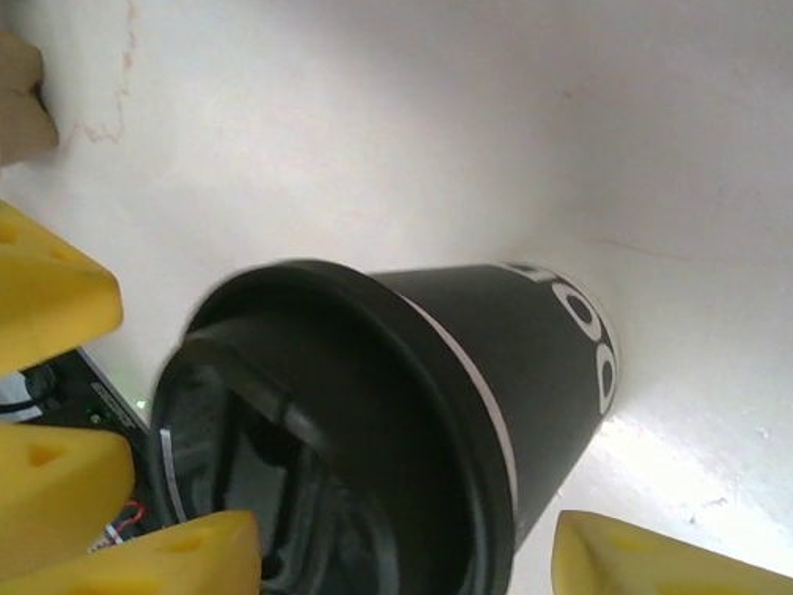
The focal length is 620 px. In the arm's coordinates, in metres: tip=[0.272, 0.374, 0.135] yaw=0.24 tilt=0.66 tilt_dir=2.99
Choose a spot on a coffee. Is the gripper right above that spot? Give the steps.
Coffee: at (370, 479)
Going straight down, the gripper lands at: (418, 532)
Error right in the image: about -0.006 m
Error up in the image: about 0.010 m
Image right, in the arm's axes = (cos(yaw), sin(yaw)) = (cos(0.24), sin(0.24)) = (0.971, 0.238)
Image up, in the arm's axes = (-sin(yaw), cos(yaw)) = (-0.238, 0.971)
Move = error right * image right + error up * image up = -0.006 * (0.971, 0.238) + 0.010 * (-0.238, 0.971) = (-0.008, 0.008) m
Goal = tip + move = (0.272, 0.374) + (-0.008, 0.008) = (0.264, 0.382) m
Length of the move = sqrt((-0.008)^2 + 0.008^2) = 0.011 m
Lined up (within 0.02 m)? 0.011 < 0.02, so yes
